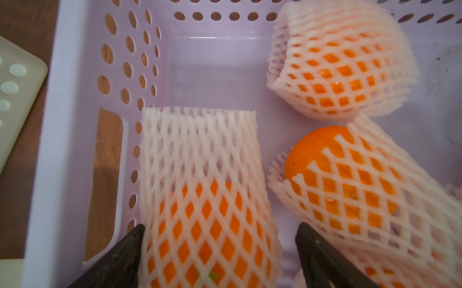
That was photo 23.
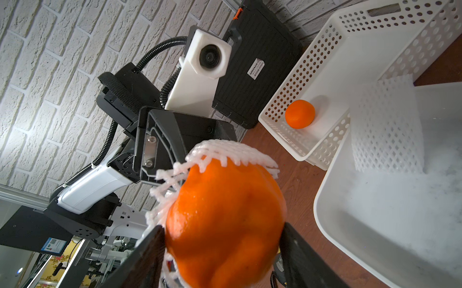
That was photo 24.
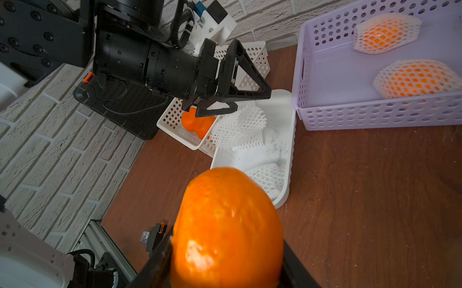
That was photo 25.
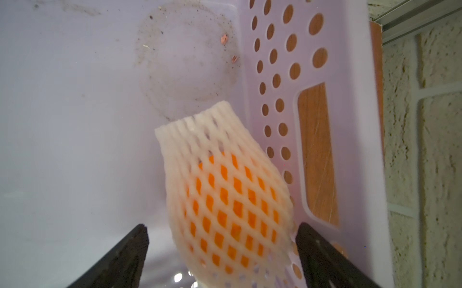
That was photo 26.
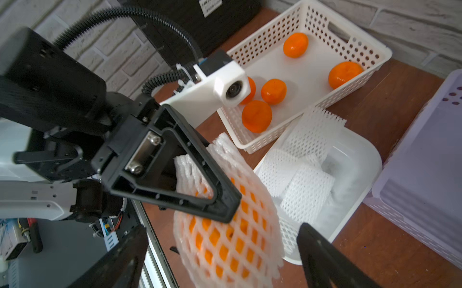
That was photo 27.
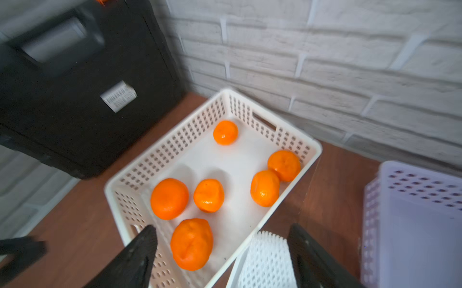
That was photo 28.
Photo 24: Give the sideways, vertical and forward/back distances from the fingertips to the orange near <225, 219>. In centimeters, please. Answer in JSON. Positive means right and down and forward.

{"right_cm": 0.1, "down_cm": -2.2, "forward_cm": -0.9}

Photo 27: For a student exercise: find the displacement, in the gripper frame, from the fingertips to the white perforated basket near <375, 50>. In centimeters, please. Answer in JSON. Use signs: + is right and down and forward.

{"right_cm": 29.6, "down_cm": -9.6, "forward_cm": 29.9}

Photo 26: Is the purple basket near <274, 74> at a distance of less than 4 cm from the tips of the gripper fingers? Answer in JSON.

{"result": false}

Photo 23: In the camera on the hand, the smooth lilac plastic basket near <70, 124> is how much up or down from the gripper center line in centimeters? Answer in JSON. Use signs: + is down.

{"down_cm": -6.4}

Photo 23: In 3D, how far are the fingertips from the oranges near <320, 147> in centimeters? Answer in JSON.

{"result_cm": 7.4}

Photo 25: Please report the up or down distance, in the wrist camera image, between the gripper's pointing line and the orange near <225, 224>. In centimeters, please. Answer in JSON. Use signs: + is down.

{"down_cm": -3.3}

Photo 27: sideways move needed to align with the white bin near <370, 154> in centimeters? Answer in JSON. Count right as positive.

{"right_cm": 25.4}

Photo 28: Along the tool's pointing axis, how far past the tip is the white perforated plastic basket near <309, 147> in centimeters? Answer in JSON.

{"result_cm": 20.1}

